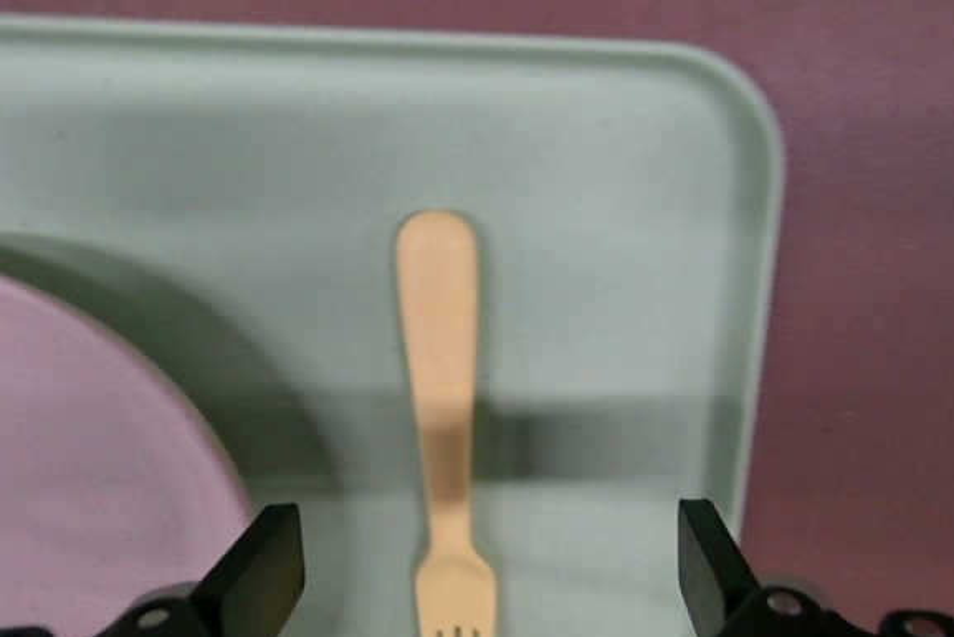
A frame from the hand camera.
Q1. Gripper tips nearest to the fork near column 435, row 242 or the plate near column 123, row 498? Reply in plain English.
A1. The closer one is the fork.

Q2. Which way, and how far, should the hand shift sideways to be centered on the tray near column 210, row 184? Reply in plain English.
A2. From here, 7.8 cm left.

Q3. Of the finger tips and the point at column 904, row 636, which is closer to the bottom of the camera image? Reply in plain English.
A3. The point at column 904, row 636 is closer to the bottom edge than the finger tips.

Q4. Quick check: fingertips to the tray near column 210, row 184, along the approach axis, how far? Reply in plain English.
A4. The tray near column 210, row 184 is 2.3 cm ahead.

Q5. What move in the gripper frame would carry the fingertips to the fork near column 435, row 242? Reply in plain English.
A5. It's 1.6 cm left, 6.8 cm up and 2.3 cm forward.

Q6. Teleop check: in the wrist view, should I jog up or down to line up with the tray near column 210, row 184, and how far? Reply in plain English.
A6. Around 8.4 cm up, I think.

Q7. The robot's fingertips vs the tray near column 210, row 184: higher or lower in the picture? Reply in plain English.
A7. The robot's fingertips are lower in the picture.

